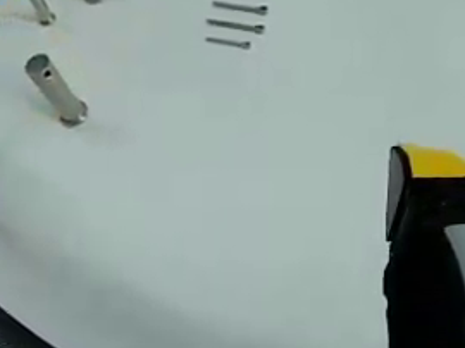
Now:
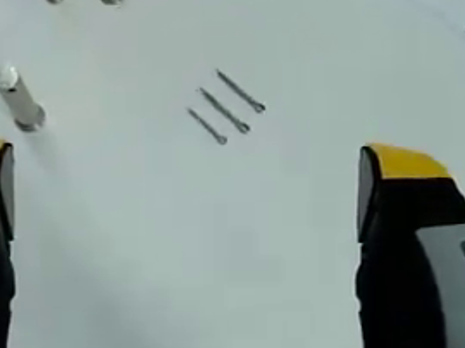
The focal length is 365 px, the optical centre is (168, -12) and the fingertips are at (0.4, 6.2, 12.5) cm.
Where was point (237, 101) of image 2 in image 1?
[242, 15]
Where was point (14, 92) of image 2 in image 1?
[50, 77]
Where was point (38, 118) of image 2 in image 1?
[81, 110]
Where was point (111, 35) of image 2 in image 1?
[110, 21]
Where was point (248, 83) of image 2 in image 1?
out of view
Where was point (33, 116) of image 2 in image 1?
[75, 109]
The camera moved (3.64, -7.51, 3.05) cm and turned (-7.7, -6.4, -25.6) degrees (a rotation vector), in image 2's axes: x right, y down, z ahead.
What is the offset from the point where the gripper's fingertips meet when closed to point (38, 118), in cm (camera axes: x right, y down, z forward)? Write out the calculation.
Same point in image 1: (81, 110)
Lens distortion: too large to triangulate
Estimated depth: about 25.3 cm
Right of the camera: about -9.9 cm
Down from the camera: about 9.9 cm
Offset = (right, down, depth) - fingertips = (-9.9, 9.9, 25.3) - (0.4, 6.2, 12.5) = (-10.3, 3.7, 12.8) cm
Between the fingers? no
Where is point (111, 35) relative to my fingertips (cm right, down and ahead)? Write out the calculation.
Same point in image 1: (110, 21)
Lens distortion: small
Corrected for the turn = (110, 21) rotated by (7.7, 6.4, 25.6) degrees = (152, -46)
Shift in y = -46 - 35 = -81 px
Pixels from centre = -46 - (-12) = -34 px
Depth = (focal length * move down - pixels from centre * move ahead) / shift = (365 * (-7.51) - (-34) * 3.05) / (-81) = (-2741.15 - (-103.7)) / (-81) = -2637.45 / (-81) = 32.6 cm
Right of the camera = (x - centre x) * depth / focal length = (111 - 168) * 32.6 / 365 = -5.1 cm
Down from the camera = (y - centre y) * depth / focal length = (35 - (-12)) * 32.6 / 365 = 4.2 cm
Offset = (right, down, depth) - fingertips = (-5.1, 4.2, 32.6) - (0.4, 6.2, 12.5) = (-5.5, -2.0, 20.1) cm
Between the fingers? no
